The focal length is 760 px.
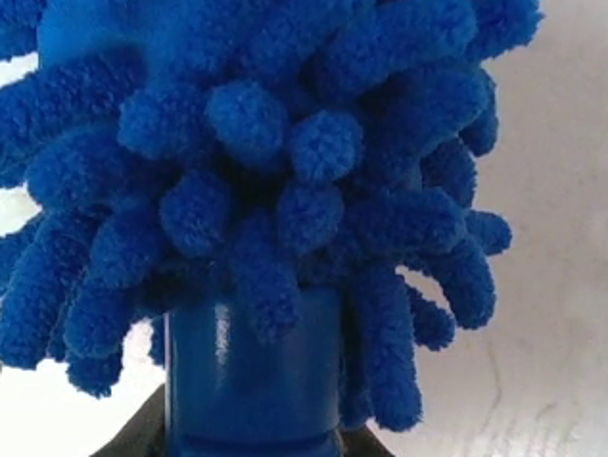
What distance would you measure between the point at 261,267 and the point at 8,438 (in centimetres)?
15.2

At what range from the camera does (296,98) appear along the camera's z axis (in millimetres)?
88

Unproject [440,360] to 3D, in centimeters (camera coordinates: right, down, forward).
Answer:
(3.6, 3.5, 19.8)

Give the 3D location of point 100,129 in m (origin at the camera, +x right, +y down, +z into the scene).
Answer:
(-0.023, -0.011, 0.085)

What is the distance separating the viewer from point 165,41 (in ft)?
0.279

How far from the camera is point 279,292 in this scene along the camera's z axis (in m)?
0.086

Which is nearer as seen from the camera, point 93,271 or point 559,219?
point 93,271

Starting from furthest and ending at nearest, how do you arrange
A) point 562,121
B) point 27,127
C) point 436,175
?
point 562,121
point 436,175
point 27,127

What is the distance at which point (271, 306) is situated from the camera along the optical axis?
0.086 meters

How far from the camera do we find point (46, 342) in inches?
3.48

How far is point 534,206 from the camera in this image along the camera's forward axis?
19.6cm

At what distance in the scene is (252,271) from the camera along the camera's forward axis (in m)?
0.087

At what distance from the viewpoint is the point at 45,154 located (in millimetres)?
83

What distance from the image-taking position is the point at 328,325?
0.096 meters

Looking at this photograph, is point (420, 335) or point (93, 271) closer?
point (93, 271)

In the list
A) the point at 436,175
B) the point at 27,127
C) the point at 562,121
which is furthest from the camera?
the point at 562,121

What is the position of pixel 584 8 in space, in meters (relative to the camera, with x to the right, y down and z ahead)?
(0.068, -0.053, 0.195)

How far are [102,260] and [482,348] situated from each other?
0.443 feet

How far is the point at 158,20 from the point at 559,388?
152mm

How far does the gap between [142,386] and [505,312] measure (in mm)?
98

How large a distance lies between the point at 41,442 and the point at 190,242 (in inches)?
5.82

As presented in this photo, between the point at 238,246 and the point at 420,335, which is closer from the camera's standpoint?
the point at 238,246
